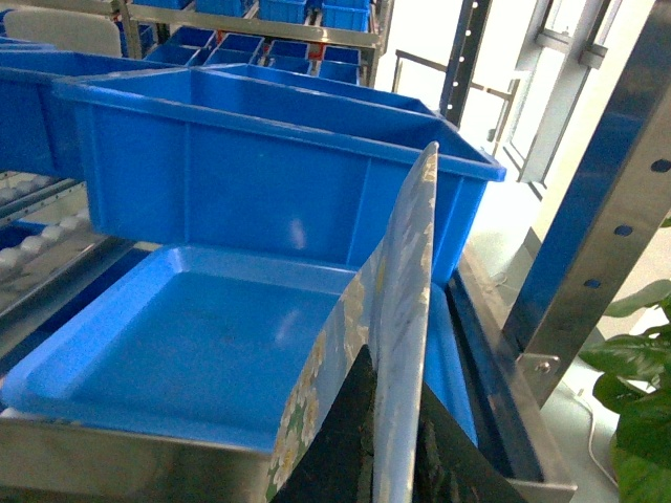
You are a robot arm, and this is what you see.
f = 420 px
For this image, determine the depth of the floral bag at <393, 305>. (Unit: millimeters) Seen from the camera, the floral bag at <393, 305> lies at a depth of 86 millimeters.
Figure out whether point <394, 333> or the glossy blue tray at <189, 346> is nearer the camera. Between the glossy blue tray at <189, 346> and point <394, 333>, the one that comes first in depth is point <394, 333>.
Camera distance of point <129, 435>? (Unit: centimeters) Looking through the camera, point <129, 435> is about 25.2 centimeters away.
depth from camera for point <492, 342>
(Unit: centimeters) The range from the camera to point <492, 342> is 39.4 centimeters.
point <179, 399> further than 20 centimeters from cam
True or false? True.
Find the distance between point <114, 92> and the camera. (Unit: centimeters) From the viewpoint of this photo, point <114, 92> is 39.4 centimeters away.
